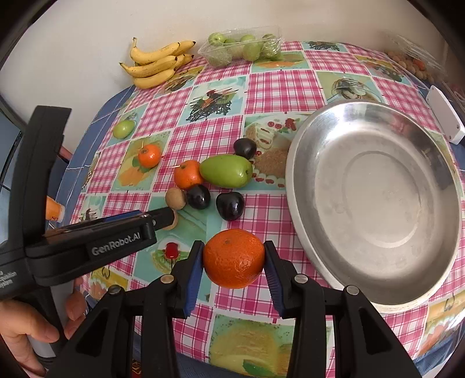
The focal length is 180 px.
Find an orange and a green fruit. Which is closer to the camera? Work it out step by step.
Orange: pixel (234, 253), depth ~ 9.4 cm
Green fruit: pixel (226, 171), depth ~ 17.2 cm
Depths: 9.4 < 17.2
Closer to the camera: orange
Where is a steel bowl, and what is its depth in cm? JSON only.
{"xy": [373, 198], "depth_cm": 14.1}
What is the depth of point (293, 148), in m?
0.155
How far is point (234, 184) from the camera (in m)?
0.175
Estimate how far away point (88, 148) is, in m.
0.416
